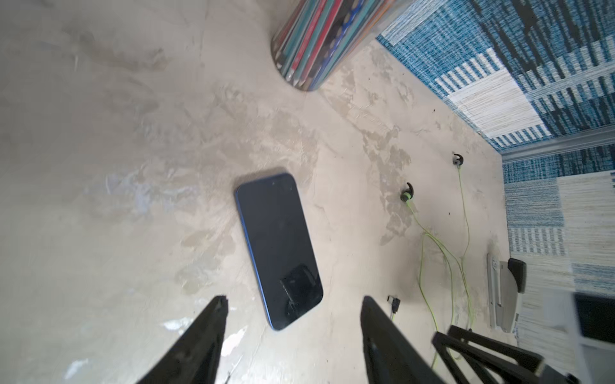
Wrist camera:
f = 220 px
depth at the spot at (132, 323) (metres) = 0.164
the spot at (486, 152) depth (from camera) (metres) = 0.588
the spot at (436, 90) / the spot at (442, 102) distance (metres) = 0.041
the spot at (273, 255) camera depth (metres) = 0.224
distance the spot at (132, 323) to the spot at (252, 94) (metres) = 0.227
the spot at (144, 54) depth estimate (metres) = 0.196
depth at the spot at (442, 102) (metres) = 0.495
